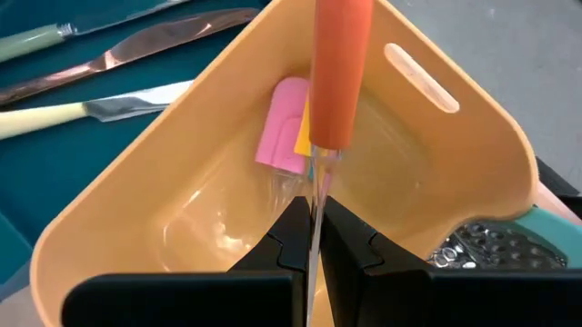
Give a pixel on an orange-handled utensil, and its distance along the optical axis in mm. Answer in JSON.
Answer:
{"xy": [339, 73], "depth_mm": 70}

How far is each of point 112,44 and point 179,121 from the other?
0.121 m

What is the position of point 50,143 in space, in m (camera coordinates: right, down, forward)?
(-0.171, -0.012, 0.209)

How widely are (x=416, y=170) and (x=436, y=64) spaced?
0.264ft

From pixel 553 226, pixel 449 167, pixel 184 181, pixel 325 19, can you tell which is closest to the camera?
pixel 325 19

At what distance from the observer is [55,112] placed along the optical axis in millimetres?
198

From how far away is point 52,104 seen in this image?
0.207m

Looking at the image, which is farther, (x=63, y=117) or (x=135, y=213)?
(x=63, y=117)

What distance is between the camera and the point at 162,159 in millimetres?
151

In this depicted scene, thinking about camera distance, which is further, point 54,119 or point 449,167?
point 54,119

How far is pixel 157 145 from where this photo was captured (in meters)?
0.139

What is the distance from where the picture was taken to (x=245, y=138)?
199 millimetres

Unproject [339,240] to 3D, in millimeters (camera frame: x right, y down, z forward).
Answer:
(13, 20, 76)

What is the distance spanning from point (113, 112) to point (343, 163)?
16.2 cm

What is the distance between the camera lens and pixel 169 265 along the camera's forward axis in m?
0.197

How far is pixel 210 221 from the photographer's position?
0.656 ft

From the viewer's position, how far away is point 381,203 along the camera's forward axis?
7.75 inches

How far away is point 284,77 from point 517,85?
0.646 metres
